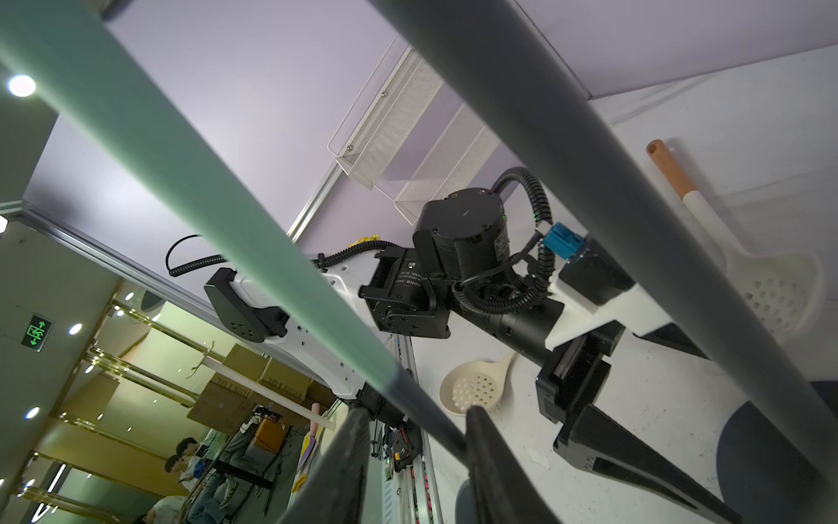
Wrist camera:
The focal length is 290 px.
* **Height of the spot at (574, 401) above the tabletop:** 0.147 m
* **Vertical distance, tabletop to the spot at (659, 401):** 0.000 m
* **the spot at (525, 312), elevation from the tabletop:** 0.186 m
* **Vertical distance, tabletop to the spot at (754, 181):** 0.000 m
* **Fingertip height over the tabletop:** 0.283 m
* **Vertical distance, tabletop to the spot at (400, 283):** 0.252 m
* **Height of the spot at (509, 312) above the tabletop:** 0.192 m
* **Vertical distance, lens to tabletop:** 0.339 m
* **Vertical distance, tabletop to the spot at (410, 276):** 0.247 m
